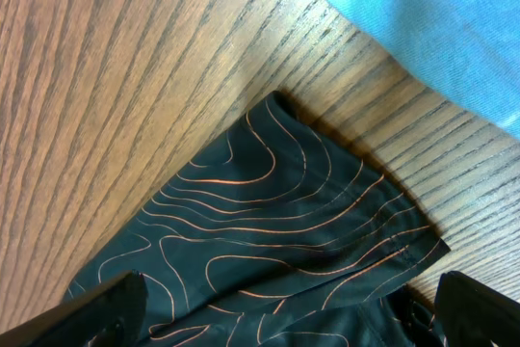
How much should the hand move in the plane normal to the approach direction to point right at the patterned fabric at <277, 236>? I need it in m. left by 0.007, down by 0.029
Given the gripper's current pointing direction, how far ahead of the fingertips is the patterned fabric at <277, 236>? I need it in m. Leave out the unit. 0.065
